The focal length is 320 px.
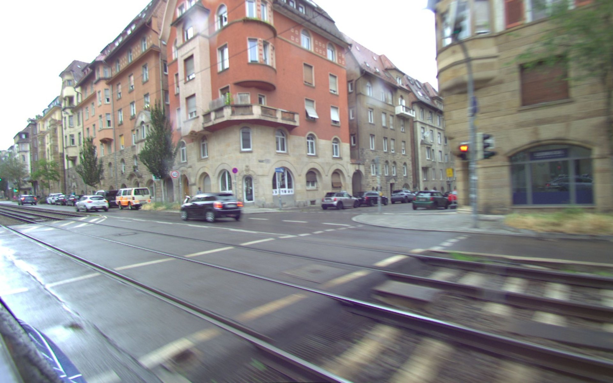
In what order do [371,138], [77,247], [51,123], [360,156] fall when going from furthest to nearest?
[51,123] → [371,138] → [360,156] → [77,247]

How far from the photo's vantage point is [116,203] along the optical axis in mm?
30695

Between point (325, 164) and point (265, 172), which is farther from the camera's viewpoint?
point (325, 164)

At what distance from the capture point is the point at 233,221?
14.4 metres

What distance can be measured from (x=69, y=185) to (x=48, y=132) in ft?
45.1

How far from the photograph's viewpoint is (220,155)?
89.0 ft

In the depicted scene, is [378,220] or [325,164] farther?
[325,164]

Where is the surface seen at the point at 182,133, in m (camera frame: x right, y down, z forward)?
(-11.02, -5.12, 29.34)

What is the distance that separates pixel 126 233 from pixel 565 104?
17.4 m

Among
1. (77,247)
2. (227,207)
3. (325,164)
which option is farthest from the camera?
(325,164)

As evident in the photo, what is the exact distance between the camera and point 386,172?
43.6 metres

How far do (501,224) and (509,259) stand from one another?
3.19 meters

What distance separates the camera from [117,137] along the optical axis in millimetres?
42541

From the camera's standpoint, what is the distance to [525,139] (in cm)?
1292

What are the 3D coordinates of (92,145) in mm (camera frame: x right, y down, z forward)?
(-26210, -5522, 39903)

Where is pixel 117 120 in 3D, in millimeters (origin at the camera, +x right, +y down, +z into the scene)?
(-24541, -9081, 42560)

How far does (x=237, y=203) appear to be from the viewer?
574 inches

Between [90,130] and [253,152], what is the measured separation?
1542 inches

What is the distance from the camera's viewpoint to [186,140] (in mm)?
30779

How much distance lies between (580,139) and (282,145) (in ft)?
74.6

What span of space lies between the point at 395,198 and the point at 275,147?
632 inches

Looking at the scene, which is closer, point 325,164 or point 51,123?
point 325,164

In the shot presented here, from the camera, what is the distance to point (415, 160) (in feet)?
170
